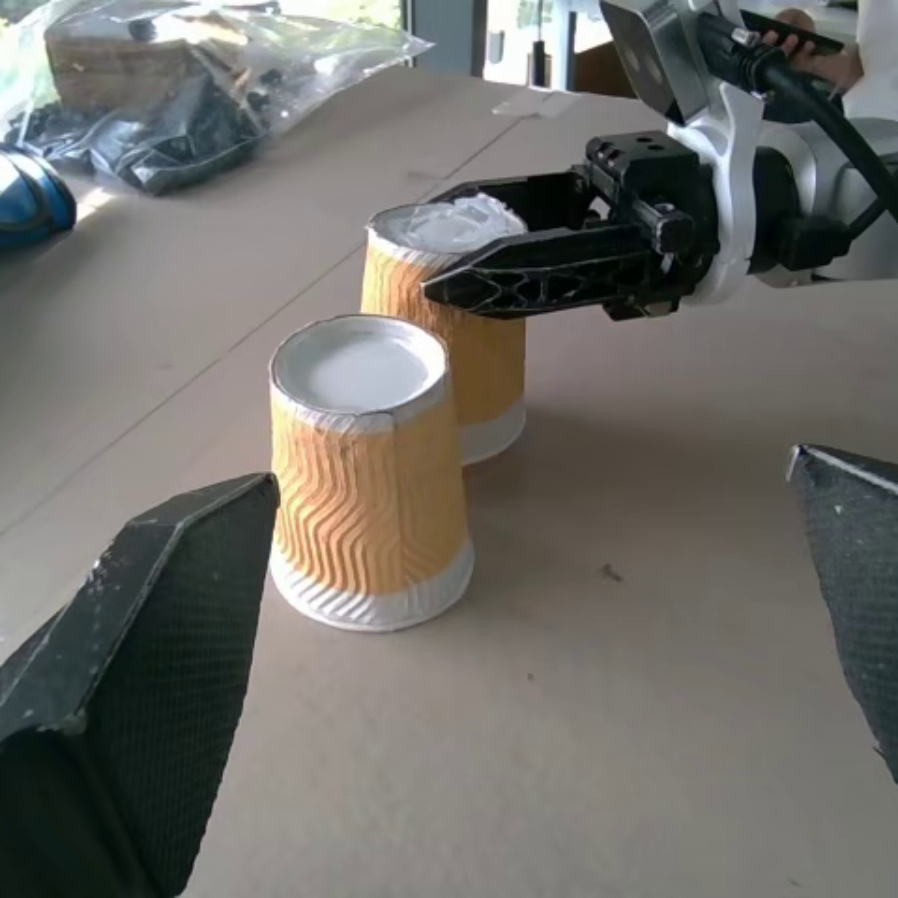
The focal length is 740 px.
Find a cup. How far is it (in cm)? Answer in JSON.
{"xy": [369, 547], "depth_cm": 23.2}
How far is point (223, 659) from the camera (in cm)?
7.9
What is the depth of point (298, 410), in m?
0.211
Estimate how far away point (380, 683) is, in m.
0.231
